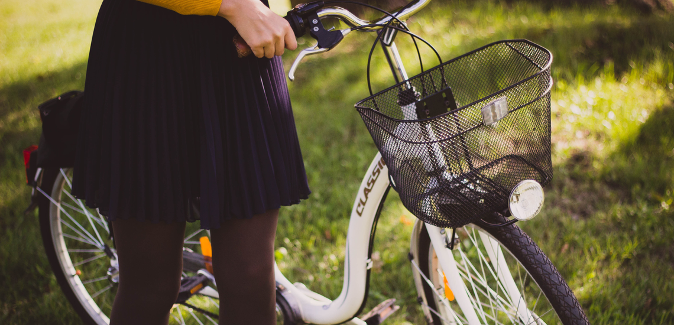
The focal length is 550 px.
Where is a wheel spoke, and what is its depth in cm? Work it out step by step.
Pixel: (81, 205)
Edge pixels: (60, 169), (102, 242)
Apparent size = √((102 − 60)² + (242 − 169)²) = 84 px
True size ≈ 24.4 cm
Distance from the camera = focal length × true size / apparent size = 550 × 24.4 / 84 = 159.8 cm
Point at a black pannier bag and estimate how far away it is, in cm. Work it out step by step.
Pixel: (60, 129)
Edge pixels: (52, 166), (68, 91)
Apparent size = √((68 − 52)² + (166 − 91)²) = 77 px
True size ≈ 18.1 cm
Distance from the camera = focal length × true size / apparent size = 550 × 18.1 / 77 = 129.3 cm
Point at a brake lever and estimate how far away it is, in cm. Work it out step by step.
Pixel: (312, 52)
Edge pixels: (288, 71), (350, 28)
Apparent size = √((350 − 288)² + (71 − 28)²) = 75 px
True size ≈ 13.3 cm
Distance from the camera = focal length × true size / apparent size = 550 × 13.3 / 75 = 97.5 cm
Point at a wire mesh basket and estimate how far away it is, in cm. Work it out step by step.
Pixel: (466, 132)
Edge pixels: (394, 187), (551, 61)
Apparent size = √((551 − 394)² + (187 − 61)²) = 201 px
True size ≈ 34.5 cm
Distance from the camera = focal length × true size / apparent size = 550 × 34.5 / 201 = 94.4 cm
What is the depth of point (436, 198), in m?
0.953
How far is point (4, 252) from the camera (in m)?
1.954
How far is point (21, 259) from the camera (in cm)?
194.7
